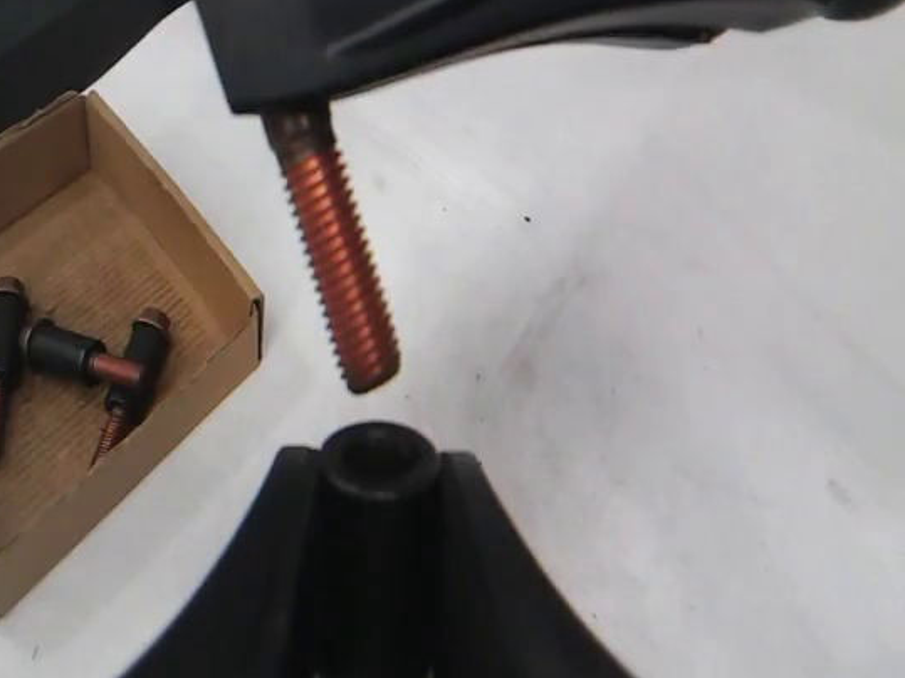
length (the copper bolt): 3.7 centimeters
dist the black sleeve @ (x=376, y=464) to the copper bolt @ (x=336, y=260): 2.6 centimeters
